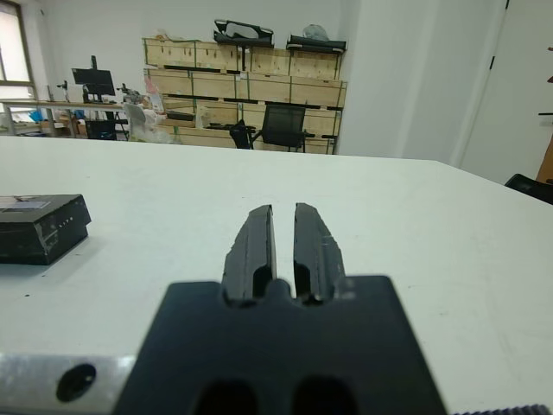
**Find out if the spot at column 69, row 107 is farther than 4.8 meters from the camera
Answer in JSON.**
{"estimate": false}

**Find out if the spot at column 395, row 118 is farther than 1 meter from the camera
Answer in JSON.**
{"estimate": true}

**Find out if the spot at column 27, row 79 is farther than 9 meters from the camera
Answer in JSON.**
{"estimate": false}

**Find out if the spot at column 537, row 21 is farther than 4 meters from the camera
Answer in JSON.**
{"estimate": false}

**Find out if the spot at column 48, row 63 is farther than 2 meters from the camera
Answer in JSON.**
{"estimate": true}

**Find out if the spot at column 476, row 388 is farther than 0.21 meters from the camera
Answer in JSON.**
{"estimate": false}

